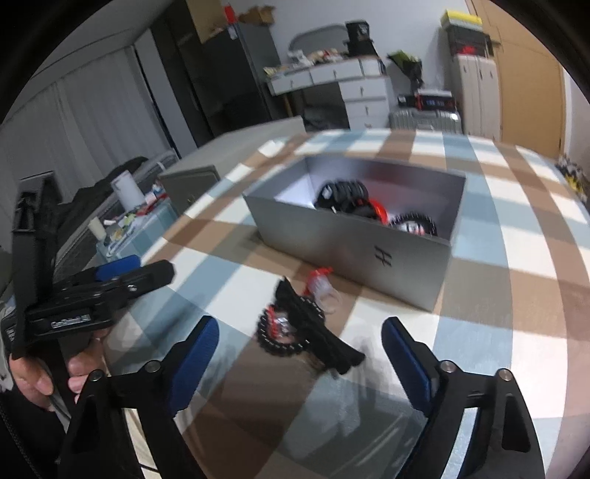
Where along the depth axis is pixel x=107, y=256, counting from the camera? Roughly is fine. 64 cm
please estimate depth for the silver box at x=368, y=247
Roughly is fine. 14 cm
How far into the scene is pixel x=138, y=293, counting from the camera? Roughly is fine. 12 cm
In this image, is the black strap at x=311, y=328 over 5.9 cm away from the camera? Yes
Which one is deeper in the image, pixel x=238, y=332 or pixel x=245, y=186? Pixel x=245, y=186
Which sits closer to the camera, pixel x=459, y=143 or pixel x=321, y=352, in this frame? Pixel x=321, y=352
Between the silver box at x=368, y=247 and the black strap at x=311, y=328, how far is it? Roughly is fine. 6 cm
